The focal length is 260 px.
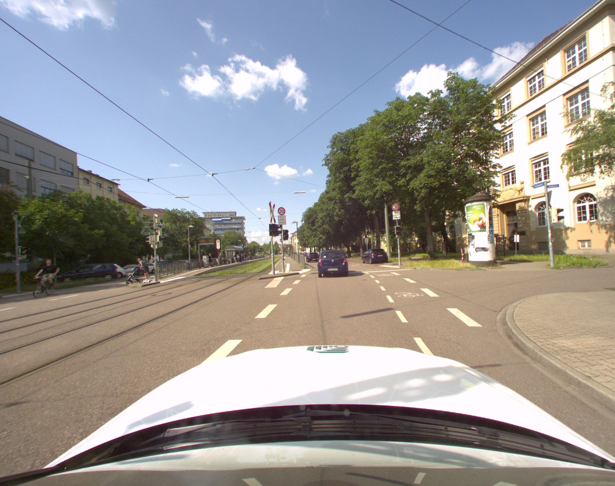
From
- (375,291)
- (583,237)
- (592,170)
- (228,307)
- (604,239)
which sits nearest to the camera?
(228,307)

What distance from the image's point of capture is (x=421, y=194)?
17297 mm

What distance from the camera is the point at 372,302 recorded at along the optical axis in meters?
7.17

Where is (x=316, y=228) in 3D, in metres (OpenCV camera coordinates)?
(1.72, -2.54, 45.03)

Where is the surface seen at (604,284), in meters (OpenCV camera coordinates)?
(9.96, 1.37, 7.92)

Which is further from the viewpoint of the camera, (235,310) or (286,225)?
(286,225)

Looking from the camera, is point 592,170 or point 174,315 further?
point 592,170

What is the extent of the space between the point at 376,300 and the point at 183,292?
8.30 metres

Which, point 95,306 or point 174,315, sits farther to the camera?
point 95,306

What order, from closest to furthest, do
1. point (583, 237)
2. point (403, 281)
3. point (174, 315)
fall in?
point (174, 315), point (403, 281), point (583, 237)

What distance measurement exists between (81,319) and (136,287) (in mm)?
8795

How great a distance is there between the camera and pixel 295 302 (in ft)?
25.1

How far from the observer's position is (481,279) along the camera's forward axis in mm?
10304

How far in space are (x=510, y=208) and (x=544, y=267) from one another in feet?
56.1

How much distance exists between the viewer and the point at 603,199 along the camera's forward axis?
1780 cm

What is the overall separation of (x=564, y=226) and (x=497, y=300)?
72.0ft

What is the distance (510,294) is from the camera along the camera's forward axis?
740 cm

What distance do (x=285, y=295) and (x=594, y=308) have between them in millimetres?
7940

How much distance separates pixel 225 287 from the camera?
12277 mm

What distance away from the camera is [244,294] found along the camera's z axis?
31.2 ft

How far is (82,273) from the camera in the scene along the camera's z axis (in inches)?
966

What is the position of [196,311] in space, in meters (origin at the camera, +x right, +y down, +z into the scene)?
(-2.99, 1.83, 7.16)

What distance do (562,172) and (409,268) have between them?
17.1 metres
